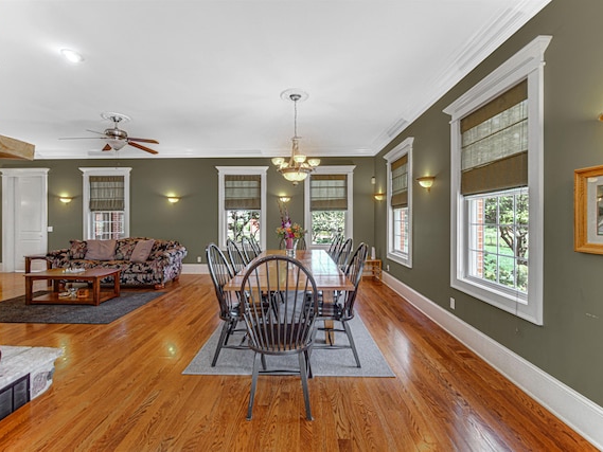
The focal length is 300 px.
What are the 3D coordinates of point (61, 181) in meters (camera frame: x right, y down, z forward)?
(-5.74, -1.07, 7.09)

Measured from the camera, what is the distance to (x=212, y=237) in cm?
708

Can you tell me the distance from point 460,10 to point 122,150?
6970mm

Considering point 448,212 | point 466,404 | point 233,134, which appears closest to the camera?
point 466,404

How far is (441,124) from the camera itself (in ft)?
12.2

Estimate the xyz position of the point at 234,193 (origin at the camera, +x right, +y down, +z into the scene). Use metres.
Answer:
(-1.58, -0.77, 7.07)

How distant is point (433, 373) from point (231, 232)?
18.0ft

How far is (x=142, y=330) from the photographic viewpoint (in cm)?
344

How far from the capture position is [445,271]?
11.7 ft

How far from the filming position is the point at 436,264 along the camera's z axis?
12.6ft

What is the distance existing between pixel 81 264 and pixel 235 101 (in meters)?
4.25

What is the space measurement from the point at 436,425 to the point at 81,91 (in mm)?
5112

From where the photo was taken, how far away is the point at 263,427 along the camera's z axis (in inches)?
72.4

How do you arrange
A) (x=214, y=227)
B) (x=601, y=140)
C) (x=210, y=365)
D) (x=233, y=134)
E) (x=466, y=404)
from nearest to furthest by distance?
1. (x=601, y=140)
2. (x=466, y=404)
3. (x=210, y=365)
4. (x=233, y=134)
5. (x=214, y=227)

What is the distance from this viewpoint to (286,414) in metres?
1.96

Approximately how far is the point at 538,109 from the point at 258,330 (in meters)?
2.46

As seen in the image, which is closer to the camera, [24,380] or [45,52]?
[24,380]

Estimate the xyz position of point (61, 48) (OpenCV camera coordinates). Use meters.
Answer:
(-2.31, -1.72, 2.86)

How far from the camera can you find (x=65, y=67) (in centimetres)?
322

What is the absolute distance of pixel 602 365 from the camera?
1741 mm

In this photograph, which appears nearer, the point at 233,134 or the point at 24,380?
the point at 24,380

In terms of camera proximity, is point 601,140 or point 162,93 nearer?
point 601,140

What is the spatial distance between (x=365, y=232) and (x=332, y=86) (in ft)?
13.1
